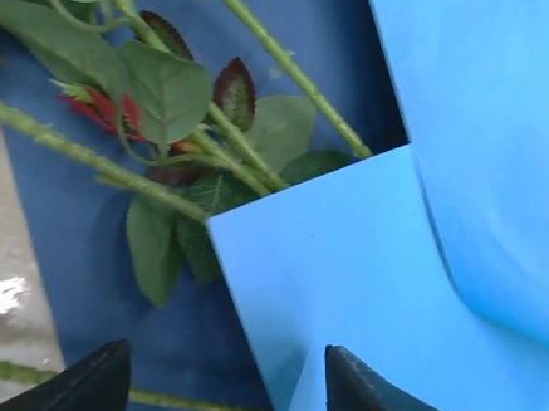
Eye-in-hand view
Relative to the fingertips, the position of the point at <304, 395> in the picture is lower.
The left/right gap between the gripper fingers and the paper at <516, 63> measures 96 millimeters right.
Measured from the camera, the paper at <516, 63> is 160 millimeters away.
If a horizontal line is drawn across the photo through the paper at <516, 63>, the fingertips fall below it.
